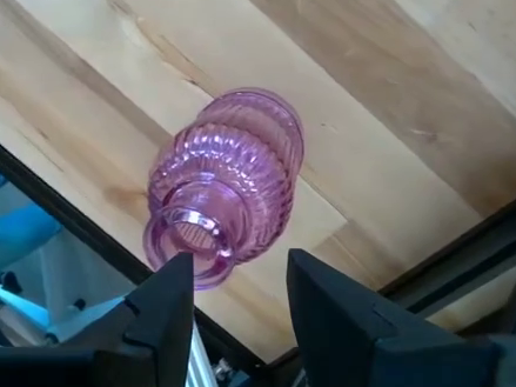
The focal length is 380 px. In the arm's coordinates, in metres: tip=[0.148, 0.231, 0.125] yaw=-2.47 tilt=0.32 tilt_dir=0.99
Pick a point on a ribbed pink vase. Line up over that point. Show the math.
Ribbed pink vase: at (225, 171)
Where the gripper would land: (262, 215)
Gap right in the picture ~ -0.015 m
Gap up in the picture ~ 0.015 m
Picture right, in the arm's axes = (cos(yaw), sin(yaw)) = (cos(-2.47), sin(-2.47)) = (-0.783, -0.622)
Picture up, in the arm's axes = (-sin(yaw), cos(yaw)) = (0.622, -0.783)
Move = gap right * picture right + gap up * picture up = -0.015 * (-0.783, -0.622) + 0.015 * (0.622, -0.783) = (0.021, -0.002) m
Target = tip + move = (0.148, 0.231) + (0.021, -0.002) = (0.169, 0.229) m
Distance to move = sqrt(0.021**2 + (-0.002)**2) = 0.021 m
Lined up to begin with (within 0.02 m)? 0.021 >= 0.02, so no
